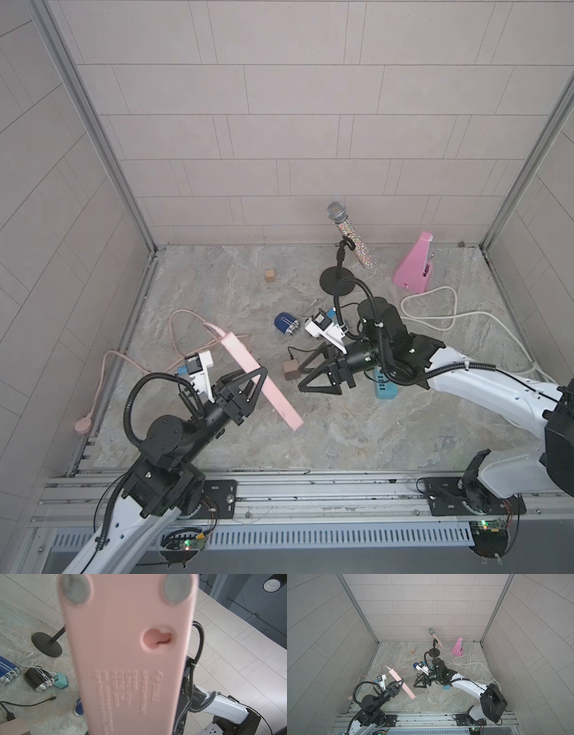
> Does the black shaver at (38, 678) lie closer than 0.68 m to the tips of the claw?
Yes.
